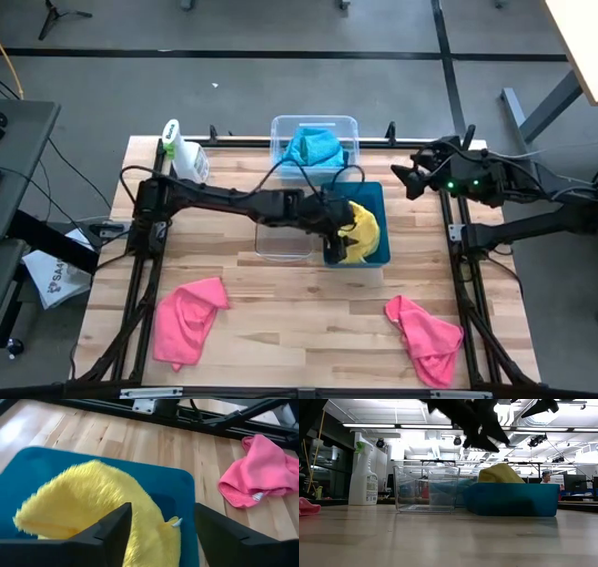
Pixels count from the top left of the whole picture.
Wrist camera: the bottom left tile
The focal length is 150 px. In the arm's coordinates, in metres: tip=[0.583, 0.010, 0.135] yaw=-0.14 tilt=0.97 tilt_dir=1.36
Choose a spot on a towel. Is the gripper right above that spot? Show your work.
Towel: pixel (108, 497)
Spot straight below the gripper: (153, 537)
Offset right in the image ~ -0.048 m
Offset up in the image ~ 0.026 m
Image right, in the arm's axes = (cos(yaw), sin(yaw)) = (cos(-0.14), sin(-0.14)) = (0.990, -0.140)
Image up, in the arm's axes = (-sin(yaw), cos(yaw)) = (0.140, 0.990)
Move = offset right * image right + offset up * image up = -0.048 * (0.990, -0.140) + 0.026 * (0.140, 0.990) = (-0.044, 0.032) m
Target = tip + move = (0.583, 0.010) + (-0.044, 0.032) = (0.539, 0.042) m
Length of the move = sqrt((-0.044)**2 + 0.032**2) = 0.054 m
Lined up (within 0.02 m)? 0.054 >= 0.02, so no
